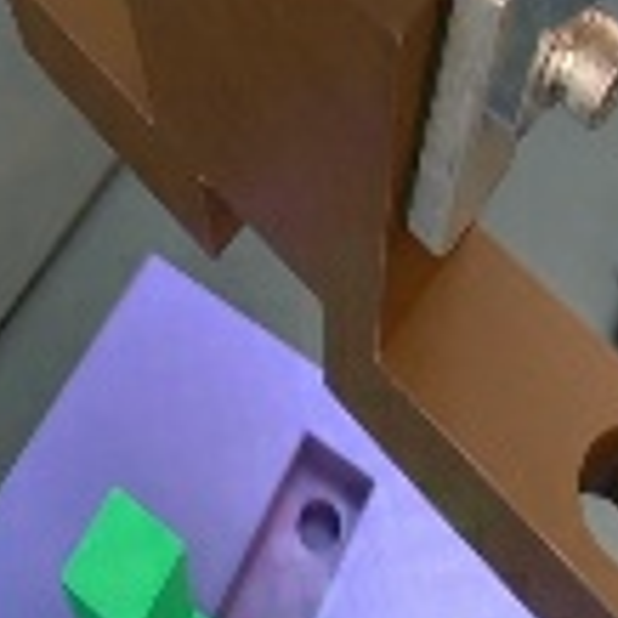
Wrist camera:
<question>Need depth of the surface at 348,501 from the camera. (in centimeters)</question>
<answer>39 centimeters</answer>
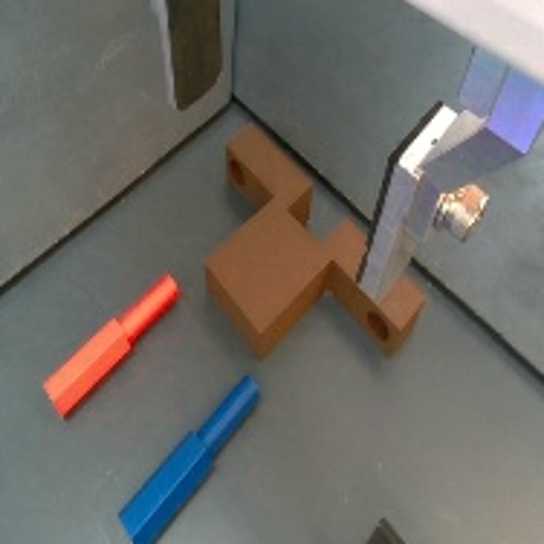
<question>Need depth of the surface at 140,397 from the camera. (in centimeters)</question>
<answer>30 centimeters</answer>
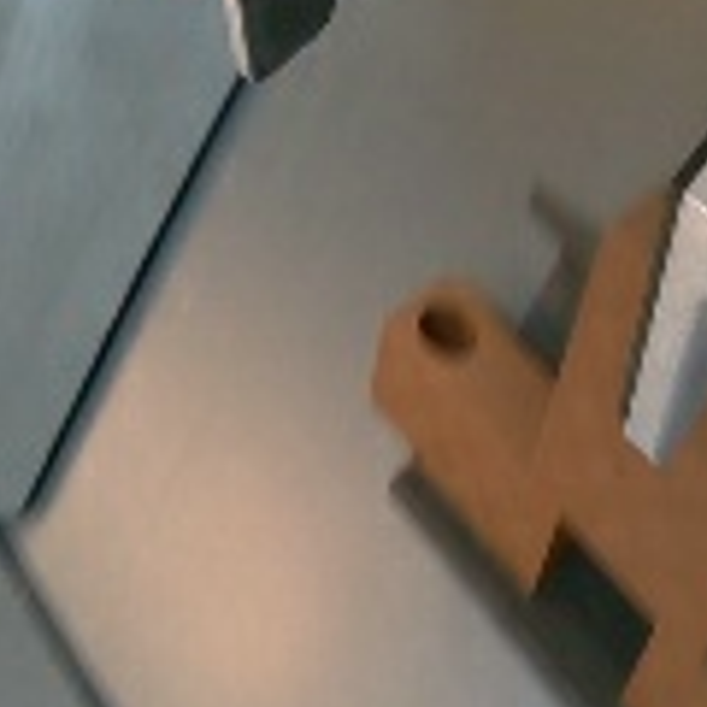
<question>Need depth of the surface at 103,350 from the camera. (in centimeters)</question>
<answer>41 centimeters</answer>
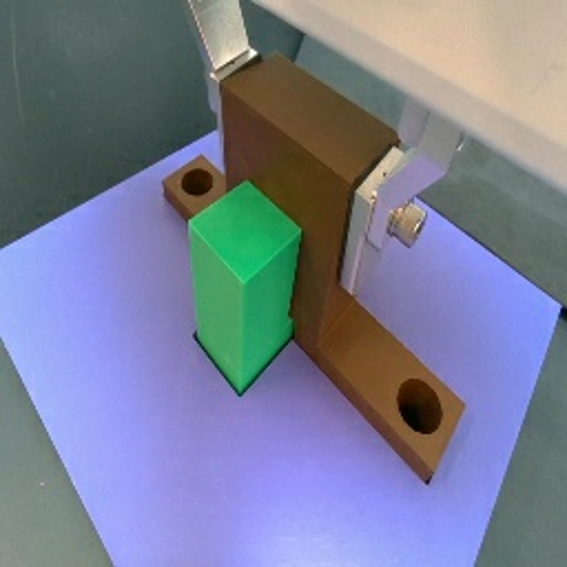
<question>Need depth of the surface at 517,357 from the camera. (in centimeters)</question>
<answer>18 centimeters</answer>
